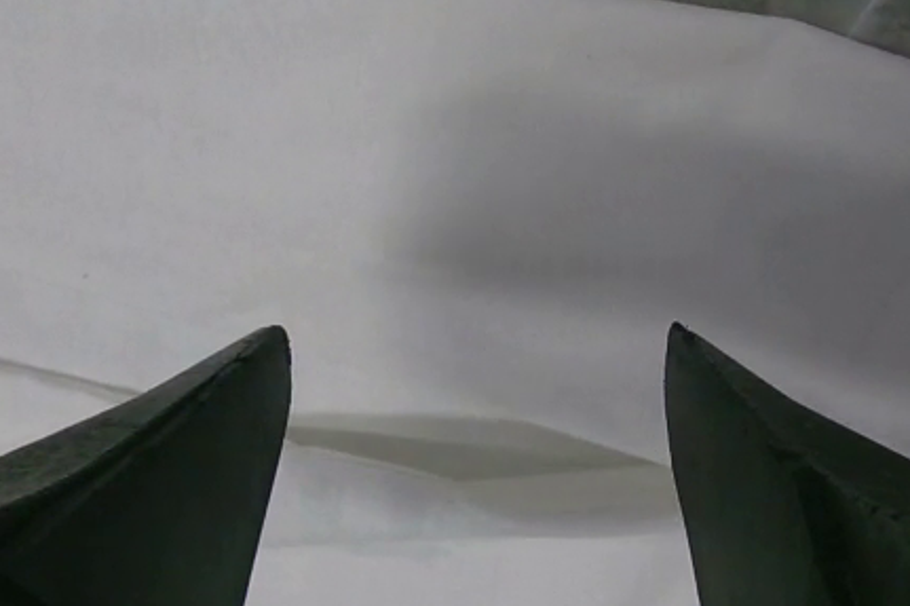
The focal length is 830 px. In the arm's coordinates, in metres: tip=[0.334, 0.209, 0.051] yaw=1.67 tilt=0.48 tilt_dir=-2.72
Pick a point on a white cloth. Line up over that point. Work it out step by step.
White cloth: pixel (127, 127)
Spot straight below the gripper: (506, 262)
Gap right in the image ≈ -0.084 m
Gap up in the image ≈ 0.027 m
Image right, in the arm's axes = (cos(yaw), sin(yaw)) = (cos(1.67), sin(1.67)) = (-0.099, 0.995)
Image up, in the arm's axes = (-sin(yaw), cos(yaw)) = (-0.995, -0.099)
Move = gap right × image right + gap up × image up = -0.084 × (-0.099, 0.995) + 0.027 × (-0.995, -0.099) = (-0.019, -0.086) m
Goal = tip + move = (0.334, 0.209) + (-0.019, -0.086) = (0.315, 0.123) m
Distance to move = √((-0.019)² + (-0.086)²) = 0.088 m
Lined up before moving (within 0.02 m)? 0.088 ≥ 0.02, so no
